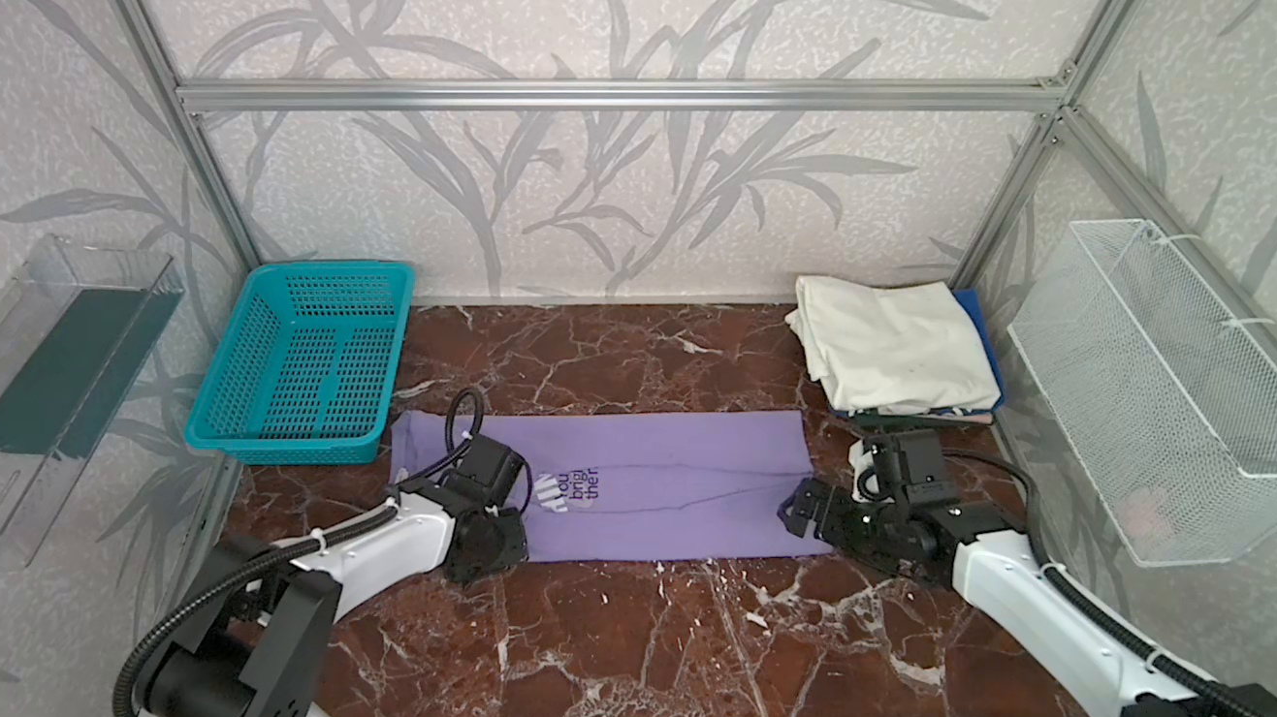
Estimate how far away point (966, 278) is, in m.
1.218
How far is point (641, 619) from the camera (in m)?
0.891
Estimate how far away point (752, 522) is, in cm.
101.1
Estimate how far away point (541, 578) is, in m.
0.924
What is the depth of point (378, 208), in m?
1.140
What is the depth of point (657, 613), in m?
0.894
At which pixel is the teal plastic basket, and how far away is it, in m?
(307, 370), 1.143 m
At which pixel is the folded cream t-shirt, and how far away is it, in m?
(910, 347), 1.061 m
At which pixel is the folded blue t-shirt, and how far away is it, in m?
(970, 296), 1.212 m
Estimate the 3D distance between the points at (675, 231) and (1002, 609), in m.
0.771
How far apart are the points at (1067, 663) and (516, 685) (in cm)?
56.4
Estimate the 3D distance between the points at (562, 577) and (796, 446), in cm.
39.8
